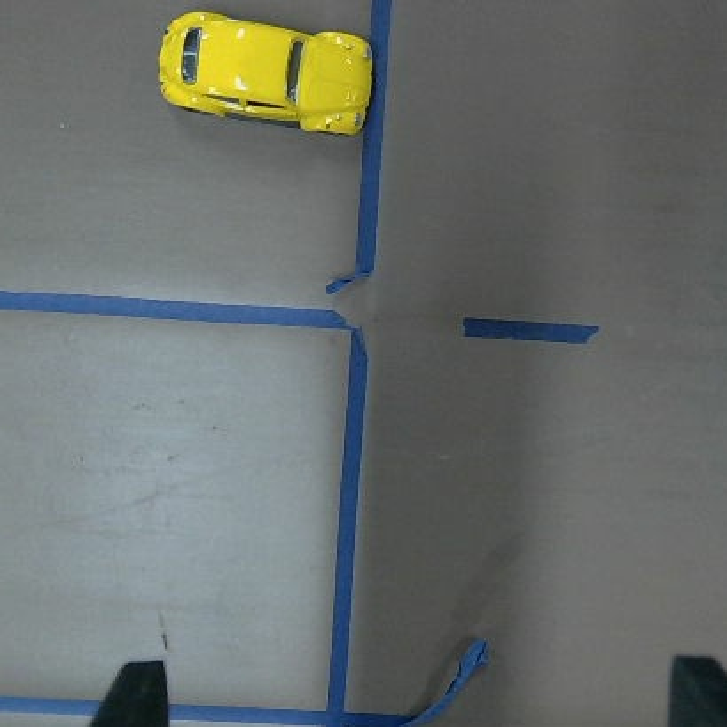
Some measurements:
how far in front of the tool tip is the yellow beetle car, along the approach
Answer in cm. Tell me briefly. 25.5cm ahead.
How far to the side of the end effector does the yellow beetle car lie? Answer in cm. Tell me briefly. For the yellow beetle car: 7.9cm left.
Going by the picture from the wrist, should the gripper shift up or shift down to point at the yellow beetle car? Answer in a sentence. Go up to aim at the yellow beetle car.
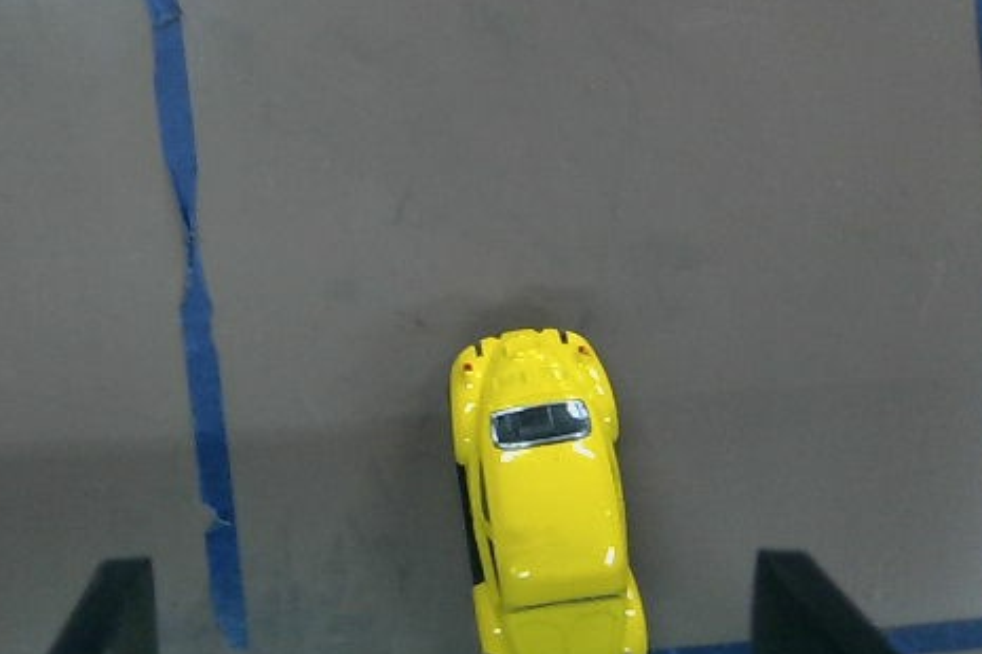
how far in front of the tool tip is the yellow beetle car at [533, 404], along the approach
Answer in cm. Tell me briefly. 10.4cm ahead.
How far to the side of the end effector does the yellow beetle car lie? Answer in cm. Tell me briefly. For the yellow beetle car: 3.0cm right.
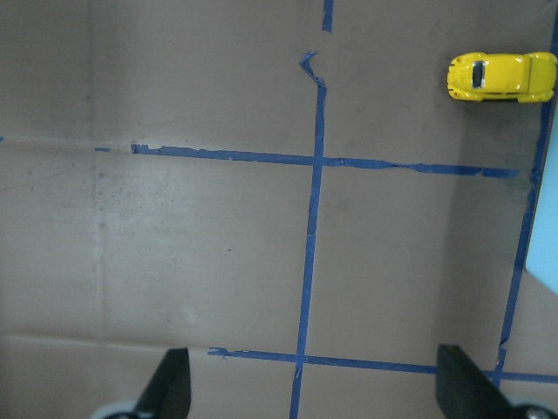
how far in front of the tool tip is the yellow beetle car, along the approach
Answer in cm. Tell me briefly. 24.5cm ahead.
How far to the side of the end effector does the yellow beetle car lie? Answer in cm. Tell me briefly. For the yellow beetle car: 18.0cm right.
